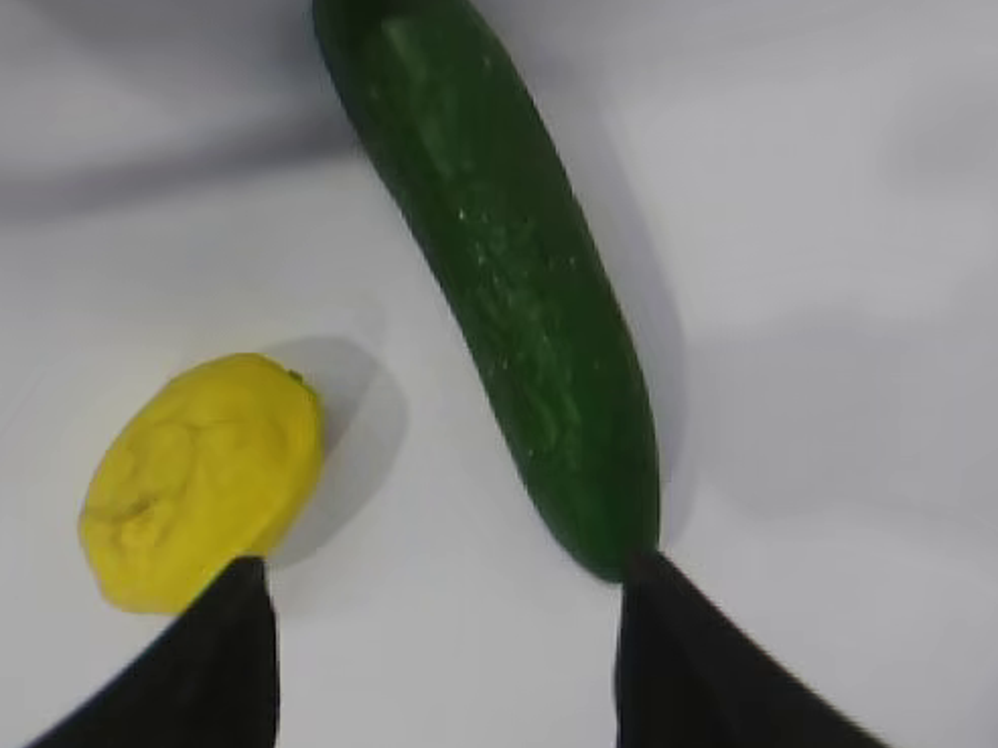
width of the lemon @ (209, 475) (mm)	44
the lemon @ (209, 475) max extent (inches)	2.6
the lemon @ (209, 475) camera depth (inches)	9.0
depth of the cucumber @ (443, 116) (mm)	235
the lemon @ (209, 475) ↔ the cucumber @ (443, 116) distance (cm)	10.0
